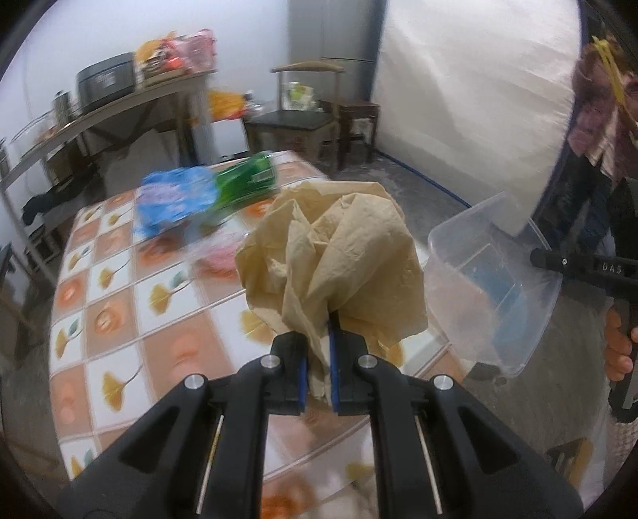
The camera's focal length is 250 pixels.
- the crumpled brown paper wad at (330, 263) to the spot at (154, 107) dist (mm): 1905
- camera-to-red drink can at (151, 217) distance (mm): red drink can not found
